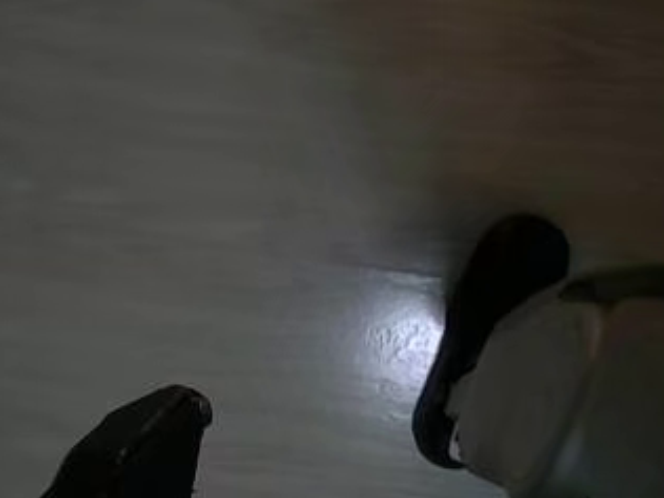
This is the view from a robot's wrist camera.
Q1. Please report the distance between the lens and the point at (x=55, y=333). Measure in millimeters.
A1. About 660 millimeters

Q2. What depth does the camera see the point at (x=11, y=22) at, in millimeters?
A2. About 641 millimeters

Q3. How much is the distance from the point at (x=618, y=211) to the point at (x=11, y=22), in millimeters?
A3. About 448 millimeters

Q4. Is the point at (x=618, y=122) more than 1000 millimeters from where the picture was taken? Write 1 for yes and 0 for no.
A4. 0

